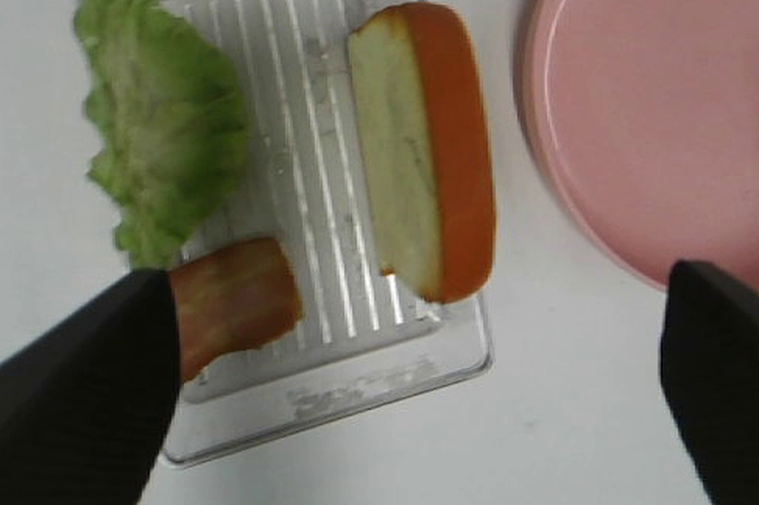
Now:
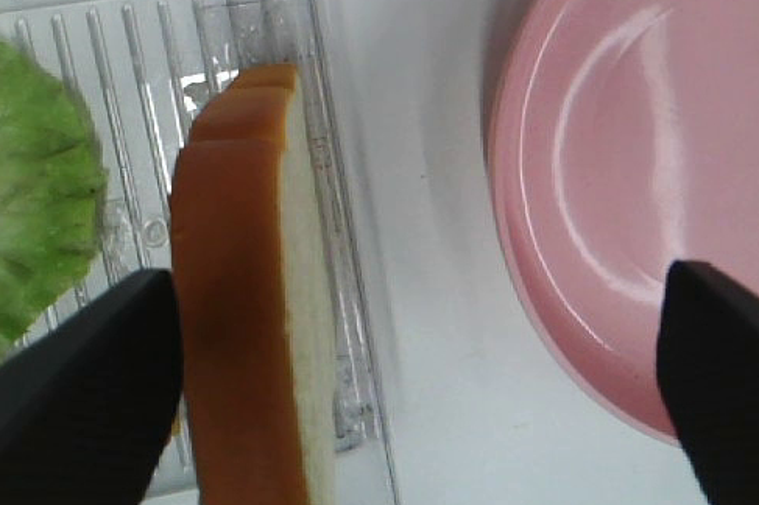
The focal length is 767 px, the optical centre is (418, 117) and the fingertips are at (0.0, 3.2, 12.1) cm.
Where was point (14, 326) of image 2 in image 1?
[179, 234]
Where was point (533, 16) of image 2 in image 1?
[546, 0]
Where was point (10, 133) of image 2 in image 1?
[183, 83]
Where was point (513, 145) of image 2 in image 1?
[540, 91]
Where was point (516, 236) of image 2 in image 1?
[553, 155]
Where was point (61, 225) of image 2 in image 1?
[217, 153]
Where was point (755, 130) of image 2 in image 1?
[697, 77]
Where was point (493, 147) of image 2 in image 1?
[524, 99]
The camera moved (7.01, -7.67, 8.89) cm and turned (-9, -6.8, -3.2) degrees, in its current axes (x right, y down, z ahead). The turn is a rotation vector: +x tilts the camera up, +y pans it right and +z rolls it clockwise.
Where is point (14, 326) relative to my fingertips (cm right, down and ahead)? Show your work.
Same point in image 1: (179, 234)
Lens distortion: small
Without the rotation = (179, 234) rotated by (9, 6.8, 3.2) degrees = (275, 100)
Shift in x = 275 − 14 = 261 px
Pixels from centre = 275 − 418 = -143 px
Depth = (focal length × move right − pixels from centre × move ahead) ÷ shift = (767 × 7.01 − (-143) × 8.89) ÷ 261 = (5376.67 − (-1271.27)) ÷ 261 = 6647.94 ÷ 261 = 25.5 cm
Right of the camera ≈ -13.2 cm
Down from the camera ≈ 6.9 cm
From the fingertips = (right, down, depth) − fingertips = (-13.2, 6.9, 25.5) − (0.0, 3.2, 12.1) = (-13.2, 3.7, 13.4) cm
Is that point where the fingertips would close? no
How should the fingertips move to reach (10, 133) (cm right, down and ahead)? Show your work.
Same point in image 1: (183, 83)
Lens distortion: small
Without the rotation = (183, 83) rotated by (9, 6.8, 3.2) degrees = (281, -47)
Shift in x = 281 − 10 = 271 px
Pixels from centre = 281 − 418 = -137 px
Depth = (focal length × move right − pixels from centre × move ahead) ÷ shift = (767 × 7.01 − (-137) × 8.89) ÷ 271 = (5376.67 − (-1217.93)) ÷ 271 = 6594.6 ÷ 271 = 24.3 cm
Right of the camera ≈ -12.7 cm
Down from the camera ≈ 0.5 cm
From the fingertips = (right, down, depth) − fingertips = (-12.7, 0.5, 24.3) − (0.0, 3.2, 12.1) = (-12.7, -2.7, 12.2) cm
Is that point where the fingertips would close? no
